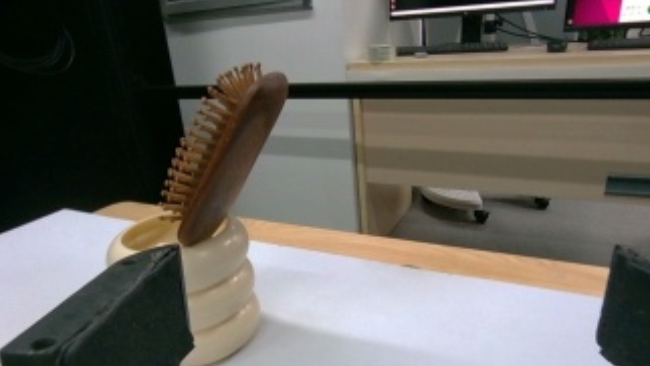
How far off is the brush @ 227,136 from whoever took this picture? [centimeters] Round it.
Close to 25 cm.
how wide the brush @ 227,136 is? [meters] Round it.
My estimate is 0.04 m.
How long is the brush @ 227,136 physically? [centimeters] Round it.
It measures roughly 12 cm.
